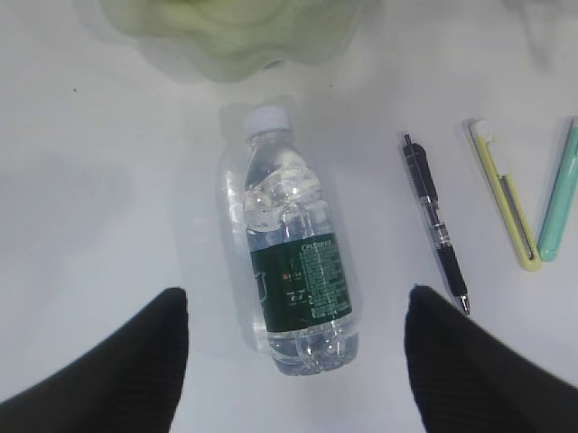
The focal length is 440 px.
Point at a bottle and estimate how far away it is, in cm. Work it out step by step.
Pixel: (303, 293)
Endpoints: (264, 107), (319, 372)
Size in pixels = √((319 - 264)² + (372 - 107)²) = 271 px
True size ≈ 17.5 cm
Depth = focal length · true size / size in pixels = 440 · 17.5 / 271 = 28.4 cm
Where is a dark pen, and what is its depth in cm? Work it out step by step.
Pixel: (414, 153)
Endpoints: (409, 135), (461, 308)
Size in pixels = √((461 - 409)² + (308 - 135)²) = 181 px
True size ≈ 14.0 cm
Depth = focal length · true size / size in pixels = 440 · 14.0 / 181 = 34.0 cm
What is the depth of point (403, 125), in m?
0.361
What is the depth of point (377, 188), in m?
0.350
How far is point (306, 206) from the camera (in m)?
0.285
